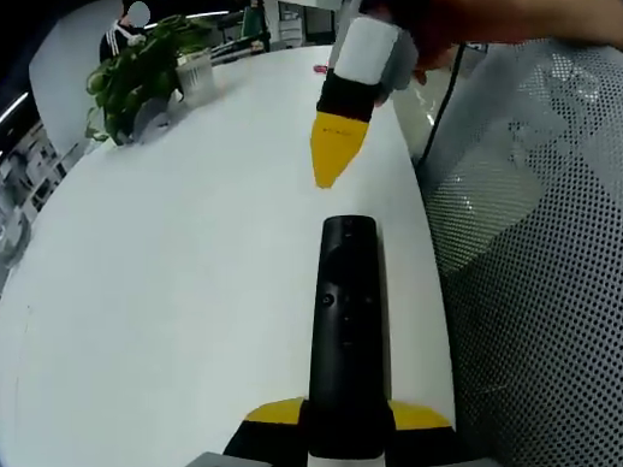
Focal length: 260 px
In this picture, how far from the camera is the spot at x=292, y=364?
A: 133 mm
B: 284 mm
A
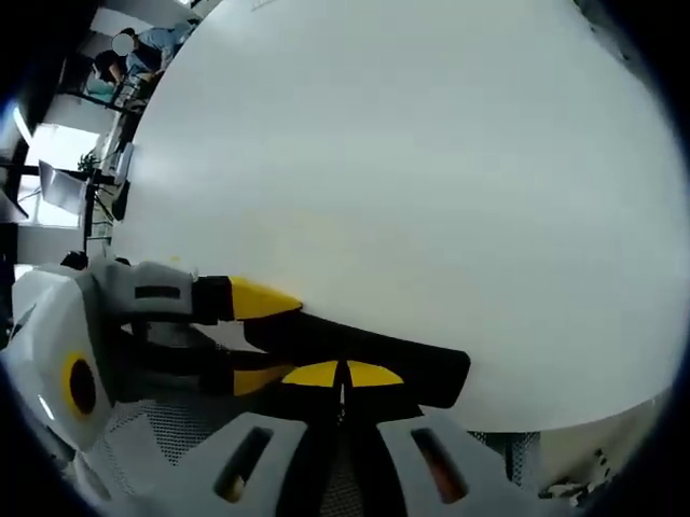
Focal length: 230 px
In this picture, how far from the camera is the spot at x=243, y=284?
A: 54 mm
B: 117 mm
B
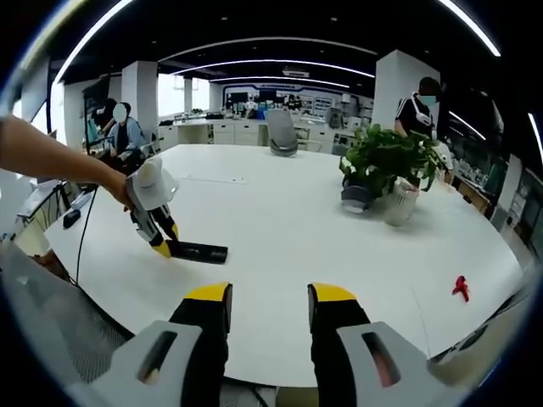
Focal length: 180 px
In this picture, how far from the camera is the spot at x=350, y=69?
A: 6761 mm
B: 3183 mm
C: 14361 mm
B
